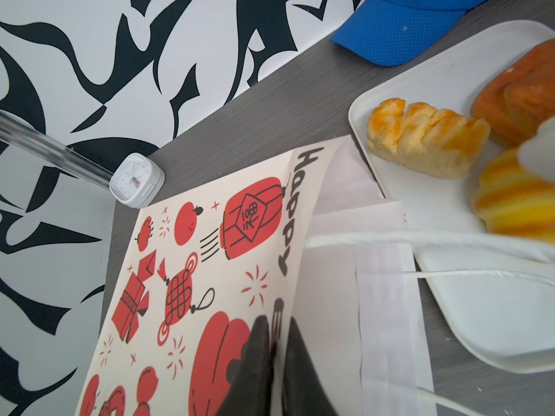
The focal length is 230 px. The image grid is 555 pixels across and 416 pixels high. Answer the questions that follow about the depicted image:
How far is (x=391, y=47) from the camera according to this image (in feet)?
1.065

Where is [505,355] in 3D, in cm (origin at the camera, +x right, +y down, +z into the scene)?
(17.7, 10.7, 18.9)

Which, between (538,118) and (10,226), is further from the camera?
(10,226)

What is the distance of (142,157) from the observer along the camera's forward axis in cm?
45.1

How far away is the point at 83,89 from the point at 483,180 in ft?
2.038

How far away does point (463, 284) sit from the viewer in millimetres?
215

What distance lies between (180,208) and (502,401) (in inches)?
11.30

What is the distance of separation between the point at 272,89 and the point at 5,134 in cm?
50.8

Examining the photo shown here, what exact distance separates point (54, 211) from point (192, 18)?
1.445 ft

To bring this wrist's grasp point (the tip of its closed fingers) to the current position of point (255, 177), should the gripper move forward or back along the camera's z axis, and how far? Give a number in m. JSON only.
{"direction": "forward", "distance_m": 0.055}

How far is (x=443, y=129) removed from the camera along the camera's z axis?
222 mm

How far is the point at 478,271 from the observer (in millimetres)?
208

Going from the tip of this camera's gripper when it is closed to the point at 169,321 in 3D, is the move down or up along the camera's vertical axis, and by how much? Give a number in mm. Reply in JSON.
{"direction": "down", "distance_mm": 22}

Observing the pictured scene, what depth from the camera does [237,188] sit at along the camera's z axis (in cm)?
16.1

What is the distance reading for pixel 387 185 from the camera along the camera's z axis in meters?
0.273

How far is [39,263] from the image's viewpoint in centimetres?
40.7

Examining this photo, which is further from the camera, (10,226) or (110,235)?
(110,235)

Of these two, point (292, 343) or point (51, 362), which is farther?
point (51, 362)

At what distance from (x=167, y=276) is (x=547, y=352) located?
0.288 metres

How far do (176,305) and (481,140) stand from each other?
11.28 inches

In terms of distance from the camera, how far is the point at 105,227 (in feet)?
1.781

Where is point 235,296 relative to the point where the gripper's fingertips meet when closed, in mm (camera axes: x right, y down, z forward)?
(-19, -6, 22)

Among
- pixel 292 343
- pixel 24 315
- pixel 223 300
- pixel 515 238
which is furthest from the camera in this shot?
pixel 24 315

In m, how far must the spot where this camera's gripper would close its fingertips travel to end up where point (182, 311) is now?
0.077

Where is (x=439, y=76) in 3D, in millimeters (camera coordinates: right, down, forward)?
(207, -158, 297)

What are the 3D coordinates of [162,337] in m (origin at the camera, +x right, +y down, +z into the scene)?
(-0.074, 0.078, 0.151)

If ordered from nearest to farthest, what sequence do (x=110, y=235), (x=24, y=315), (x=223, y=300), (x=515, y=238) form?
(x=223, y=300) → (x=515, y=238) → (x=24, y=315) → (x=110, y=235)
